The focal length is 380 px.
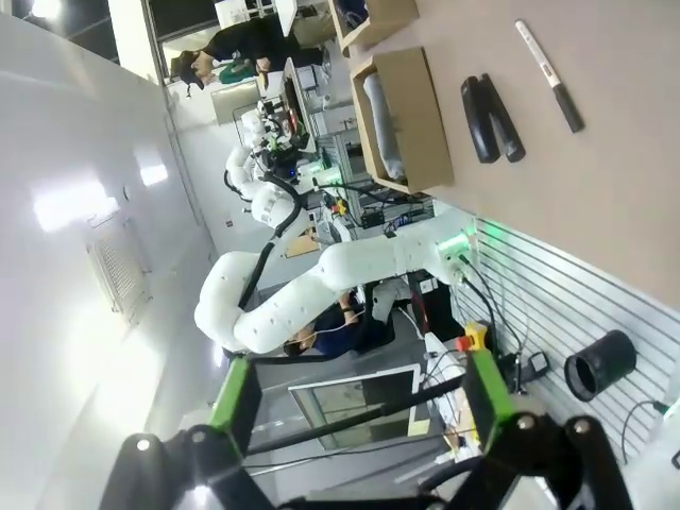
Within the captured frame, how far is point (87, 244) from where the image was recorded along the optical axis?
2348 mm

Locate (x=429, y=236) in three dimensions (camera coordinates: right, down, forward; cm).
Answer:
(22.6, -6.5, 94.7)

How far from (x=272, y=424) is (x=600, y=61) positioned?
12.156 feet

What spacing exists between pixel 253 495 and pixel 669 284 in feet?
1.177

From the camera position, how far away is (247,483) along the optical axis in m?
0.085

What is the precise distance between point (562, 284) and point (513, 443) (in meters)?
0.648

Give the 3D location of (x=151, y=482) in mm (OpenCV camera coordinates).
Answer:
(-46, 54, 75)

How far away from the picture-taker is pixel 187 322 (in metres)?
3.988

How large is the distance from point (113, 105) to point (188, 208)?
221.5 cm

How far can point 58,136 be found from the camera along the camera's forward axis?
213.5 cm

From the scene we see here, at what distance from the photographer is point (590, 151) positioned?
0.309 meters

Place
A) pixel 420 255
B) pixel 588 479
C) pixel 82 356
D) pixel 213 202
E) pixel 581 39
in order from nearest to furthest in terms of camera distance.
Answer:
pixel 588 479 < pixel 581 39 < pixel 420 255 < pixel 82 356 < pixel 213 202

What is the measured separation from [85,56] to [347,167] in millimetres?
2742

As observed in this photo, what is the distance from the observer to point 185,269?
4412 mm

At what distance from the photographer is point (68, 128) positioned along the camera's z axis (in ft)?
7.459

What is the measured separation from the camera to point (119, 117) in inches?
130.31

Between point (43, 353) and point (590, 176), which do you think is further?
point (43, 353)

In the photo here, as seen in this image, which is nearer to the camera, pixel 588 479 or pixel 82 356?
pixel 588 479

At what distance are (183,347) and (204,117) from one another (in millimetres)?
3591

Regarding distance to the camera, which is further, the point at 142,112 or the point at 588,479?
the point at 142,112

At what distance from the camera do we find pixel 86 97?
103.20 inches

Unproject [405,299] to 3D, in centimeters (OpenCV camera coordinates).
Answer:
(55.2, 31.5, 320.8)

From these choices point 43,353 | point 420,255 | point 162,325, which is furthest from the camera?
point 162,325
